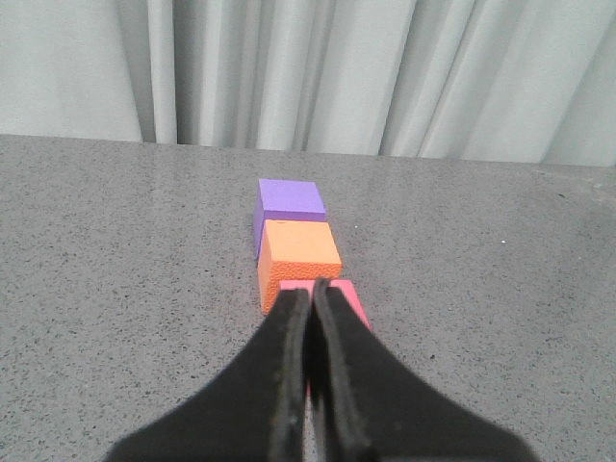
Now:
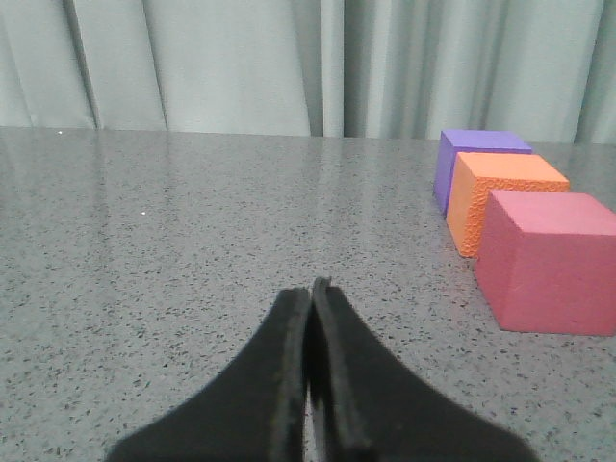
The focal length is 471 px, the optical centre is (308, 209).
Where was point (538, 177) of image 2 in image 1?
[320, 258]
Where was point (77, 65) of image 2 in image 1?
out of view
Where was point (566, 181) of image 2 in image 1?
[339, 263]
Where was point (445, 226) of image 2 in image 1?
[255, 276]
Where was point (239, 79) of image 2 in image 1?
[58, 81]
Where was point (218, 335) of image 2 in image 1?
[40, 440]
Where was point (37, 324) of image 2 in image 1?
out of view
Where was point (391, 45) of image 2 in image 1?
[222, 61]
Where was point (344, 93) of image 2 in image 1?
[176, 100]
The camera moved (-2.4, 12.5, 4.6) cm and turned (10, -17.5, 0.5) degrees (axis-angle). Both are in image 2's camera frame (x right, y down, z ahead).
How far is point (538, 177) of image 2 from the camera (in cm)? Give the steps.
Same point in image 1: (320, 258)
Lens distortion: small
With the camera's turn undone = (320, 258) rotated by (-10, 17.5, -0.5) degrees = (474, 349)
Parallax in y = 349 - 177 = 172 px
Pixels from centre = 349 - 209 = 140 px
Depth = (focal length * move down - pixels from centre * move ahead) / parallax = (471 * 12.5 - 140 * 4.6) / 172 = (5887.5 - 644) / 172 = 5243.5 / 172 = 30.5 cm
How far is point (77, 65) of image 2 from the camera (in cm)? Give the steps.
Same point in image 1: out of view, so can't triangulate
Depth by eye: about 61.3 cm
